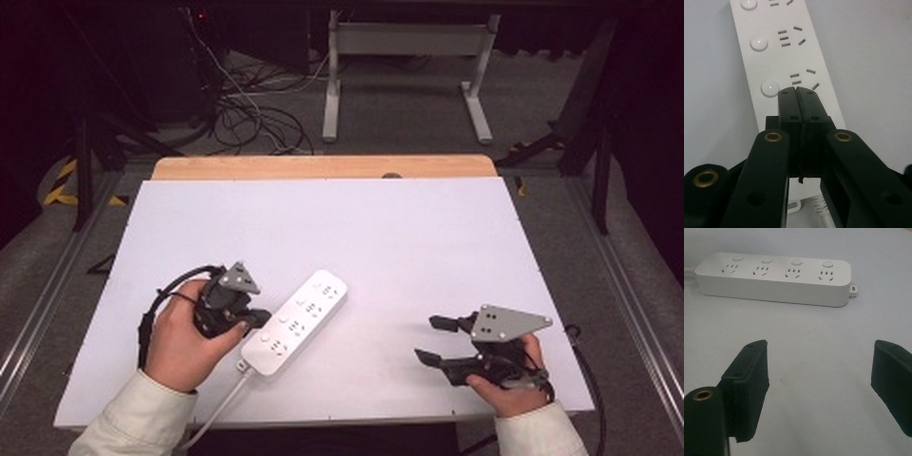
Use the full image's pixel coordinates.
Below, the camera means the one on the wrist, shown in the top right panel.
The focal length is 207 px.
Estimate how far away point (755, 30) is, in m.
0.180
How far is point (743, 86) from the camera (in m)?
0.201
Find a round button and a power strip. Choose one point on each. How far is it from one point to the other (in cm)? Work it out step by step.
Round button: at (769, 88), depth ≈ 16.7 cm
Power strip: at (784, 52), depth ≈ 17.7 cm
Gap across the image ≈ 3.4 cm
Depth gap = 17.7 - 16.7 = 1.0 cm
Total distance = sqrt(gap across the image^2 + depth gap^2) = sqrt(3.4^2 + 1.0^2) = 3.5 cm
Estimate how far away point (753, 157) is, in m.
0.067
